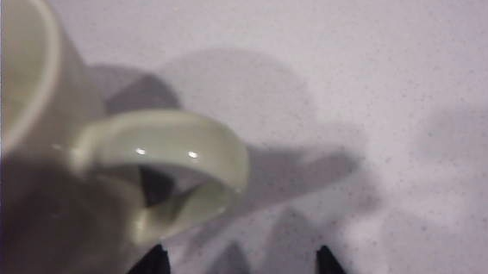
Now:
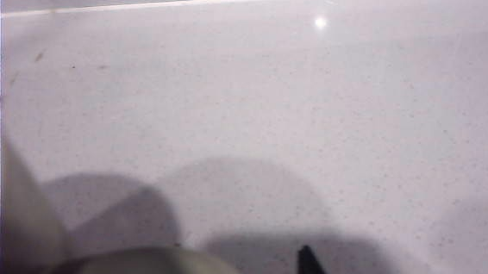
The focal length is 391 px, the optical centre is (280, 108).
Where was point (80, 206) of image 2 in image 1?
[121, 83]
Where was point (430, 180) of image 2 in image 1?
[414, 54]
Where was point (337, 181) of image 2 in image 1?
[336, 57]
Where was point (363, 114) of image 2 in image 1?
[357, 2]
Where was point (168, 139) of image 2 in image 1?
[186, 28]
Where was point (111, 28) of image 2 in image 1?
out of view
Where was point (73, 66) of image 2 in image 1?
out of view
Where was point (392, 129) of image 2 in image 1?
[383, 14]
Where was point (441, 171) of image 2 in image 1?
[424, 46]
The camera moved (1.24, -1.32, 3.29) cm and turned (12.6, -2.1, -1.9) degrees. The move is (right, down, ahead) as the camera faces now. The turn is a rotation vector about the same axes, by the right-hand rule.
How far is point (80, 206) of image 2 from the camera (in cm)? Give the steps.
Same point in image 1: (121, 83)
Lens distortion: small
With the camera's turn undone = (121, 83) rotated by (-12.6, 2.1, 1.9) degrees = (136, 164)
Shift in x = 136 - 80 = 56 px
Pixels from centre = 136 - 280 = -144 px
Depth = (focal length · move right - pixels from centre · move ahead) / shift = (391 · 1.24 - (-144) · 3.29) / 56 = (484.84 - (-473.76)) / 56 = 958.6 / 56 = 17.1 cm
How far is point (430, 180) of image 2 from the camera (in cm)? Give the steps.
Same point in image 1: (414, 54)
Lens distortion: small
With the camera's turn undone = (414, 54) rotated by (-12.6, 2.1, 1.9) degrees = (430, 145)
Shift in y = 145 - 180 = -35 px
Pixels from centre = 145 - 108 = 37 px
Depth = (focal length · move down - pixels from centre · move ahead) / shift = (391 · (-1.32) - 37 · 3.29) / (-35) = (-516.12 - 121.73) / (-35) = -637.85 / (-35) = 18.2 cm
